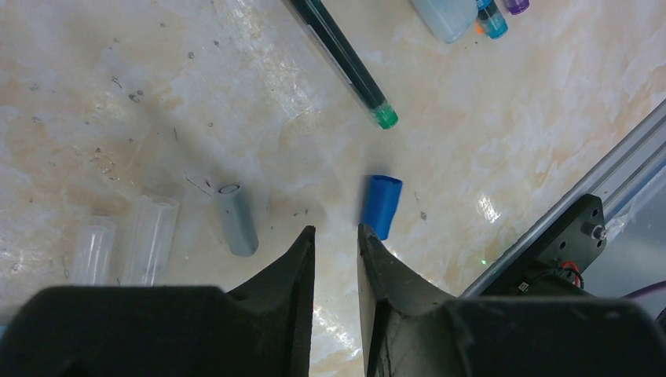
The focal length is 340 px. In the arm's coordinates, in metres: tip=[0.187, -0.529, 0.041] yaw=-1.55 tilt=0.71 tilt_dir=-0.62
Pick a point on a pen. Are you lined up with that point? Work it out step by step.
Pen: at (324, 34)
Where the gripper would land if lowered straight down: (317, 214)
Error right in the image ≈ 0.000 m
Error up in the image ≈ 0.080 m
Image right, in the arm's axes = (cos(yaw), sin(yaw)) = (cos(-1.55), sin(-1.55)) = (0.021, -1.000)
Image up, in the arm's axes = (-sin(yaw), cos(yaw)) = (1.000, 0.021)
Move = error right · image right + error up · image up = 0.000 · (0.021, -1.000) + 0.080 · (1.000, 0.021) = (0.080, 0.002) m
Goal = tip + move = (0.187, -0.529) + (0.080, 0.002) = (0.267, -0.527) m
Distance to move = √(0.080² + 0.002²) = 0.080 m
Lined up (within 0.02 m)? 0.080 ≥ 0.02, so no
